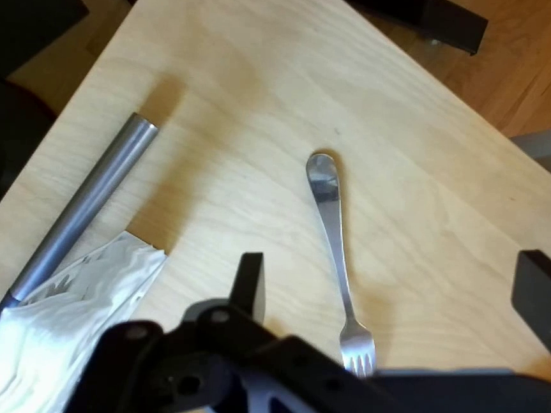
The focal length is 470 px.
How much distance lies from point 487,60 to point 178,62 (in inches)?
39.76

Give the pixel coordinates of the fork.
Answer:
[339,251]

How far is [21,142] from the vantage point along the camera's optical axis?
3.738 feet

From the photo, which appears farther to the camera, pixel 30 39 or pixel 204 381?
pixel 30 39

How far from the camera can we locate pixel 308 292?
0.41m

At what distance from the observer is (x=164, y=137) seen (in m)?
0.39

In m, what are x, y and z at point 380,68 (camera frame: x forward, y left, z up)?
(0.369, -0.084, 0.110)

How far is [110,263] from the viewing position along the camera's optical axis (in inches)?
15.30

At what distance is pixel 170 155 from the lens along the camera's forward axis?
389mm

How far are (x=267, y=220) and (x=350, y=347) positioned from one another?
0.425 feet

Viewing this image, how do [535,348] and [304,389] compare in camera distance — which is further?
[535,348]

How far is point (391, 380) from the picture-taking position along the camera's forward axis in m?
0.09

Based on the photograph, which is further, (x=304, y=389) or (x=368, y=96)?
(x=368, y=96)

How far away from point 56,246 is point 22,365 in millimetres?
93

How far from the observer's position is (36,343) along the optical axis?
36.7 centimetres

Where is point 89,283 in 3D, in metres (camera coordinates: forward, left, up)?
(0.382, 0.147, -0.061)

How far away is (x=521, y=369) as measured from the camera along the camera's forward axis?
0.41 meters

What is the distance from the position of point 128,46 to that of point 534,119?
1119mm
